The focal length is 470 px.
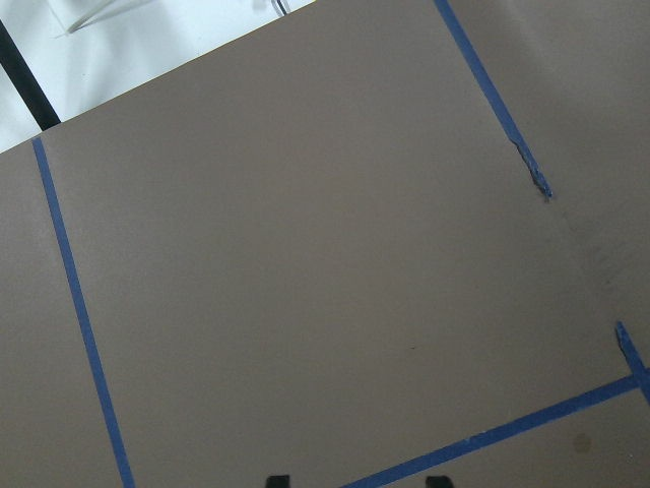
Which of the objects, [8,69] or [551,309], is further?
[8,69]

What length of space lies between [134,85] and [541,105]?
449 mm

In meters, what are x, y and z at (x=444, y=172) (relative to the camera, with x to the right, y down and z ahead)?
(0.098, -0.061, 0.390)

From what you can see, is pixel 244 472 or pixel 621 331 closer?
pixel 621 331

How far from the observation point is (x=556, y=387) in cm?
34.6

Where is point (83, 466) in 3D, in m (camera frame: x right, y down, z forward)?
(-0.204, 0.185, 0.397)

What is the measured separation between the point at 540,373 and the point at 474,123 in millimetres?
204

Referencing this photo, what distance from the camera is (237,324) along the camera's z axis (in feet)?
1.30

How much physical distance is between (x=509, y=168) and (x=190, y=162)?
27.7 cm

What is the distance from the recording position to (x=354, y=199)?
1.309 feet

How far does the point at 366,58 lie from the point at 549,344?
0.926 feet

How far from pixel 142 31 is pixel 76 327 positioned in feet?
1.22

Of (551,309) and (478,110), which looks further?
(478,110)

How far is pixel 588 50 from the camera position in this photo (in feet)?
1.27

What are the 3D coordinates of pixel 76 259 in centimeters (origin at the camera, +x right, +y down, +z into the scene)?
(-22.9, 1.2, 43.5)

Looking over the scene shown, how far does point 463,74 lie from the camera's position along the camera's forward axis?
0.40 metres

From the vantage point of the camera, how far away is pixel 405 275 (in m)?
0.38

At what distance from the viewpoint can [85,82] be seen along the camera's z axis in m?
0.58

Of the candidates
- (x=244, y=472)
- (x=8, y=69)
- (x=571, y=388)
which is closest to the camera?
(x=571, y=388)

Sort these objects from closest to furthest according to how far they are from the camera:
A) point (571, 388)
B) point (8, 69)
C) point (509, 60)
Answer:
point (571, 388), point (509, 60), point (8, 69)

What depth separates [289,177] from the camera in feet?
1.35

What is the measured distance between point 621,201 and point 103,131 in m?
0.46

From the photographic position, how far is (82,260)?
0.43 m
